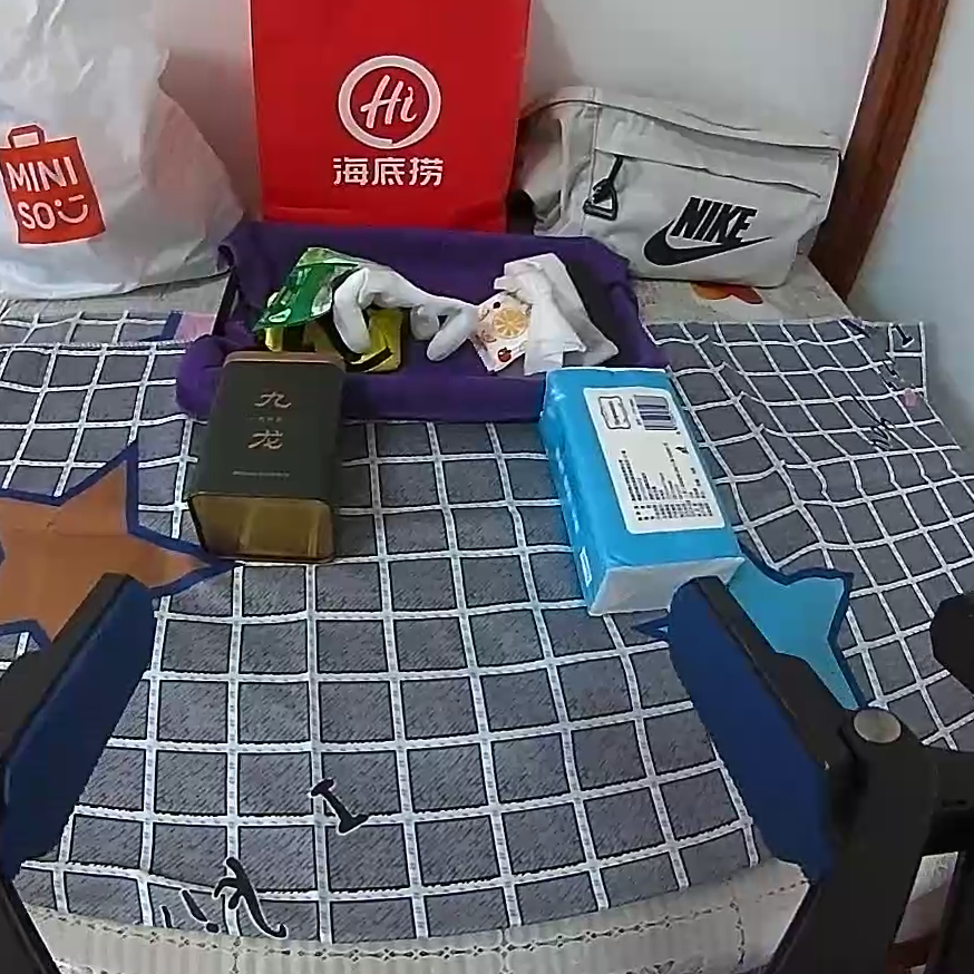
does moving the grey pouch to the blue tissue pack mean bringing it closer to the camera or farther from the camera?
Options: closer | farther
closer
In the wrist camera image, does the white plastic bag @ [56, 123] need to be moved right or left to be at the blue tissue pack?
Options: right | left
right
one word, left or right: which side of the grey pouch is the purple tray @ [424, 390] on in the picture?
Options: left | right
left
Would you say the dark tin @ [273, 463] is narrower than 0.11m?
Options: Yes | No
Yes
If the robot picked up the dark tin @ [273, 463], which horizontal direction would it need to carry it to reach the purple tray @ [424, 390]?
Options: left | right
right
